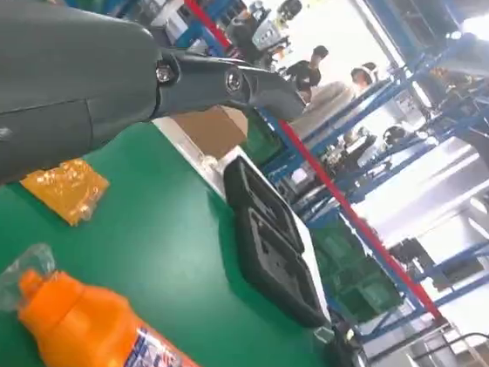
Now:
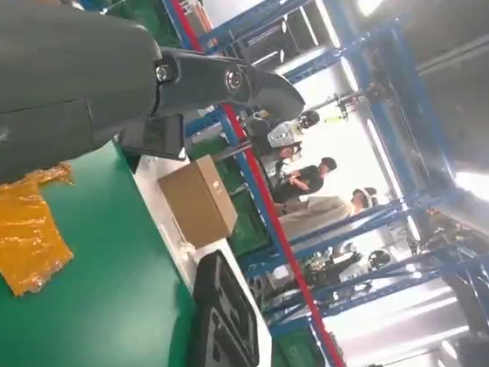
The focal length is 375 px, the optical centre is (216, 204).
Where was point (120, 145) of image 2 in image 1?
hidden
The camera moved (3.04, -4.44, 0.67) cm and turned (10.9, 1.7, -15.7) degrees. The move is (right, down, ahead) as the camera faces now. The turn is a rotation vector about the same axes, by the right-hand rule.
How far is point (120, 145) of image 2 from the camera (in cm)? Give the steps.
Match in image 1: hidden, so can't triangulate
Depth ≈ 81.3 cm
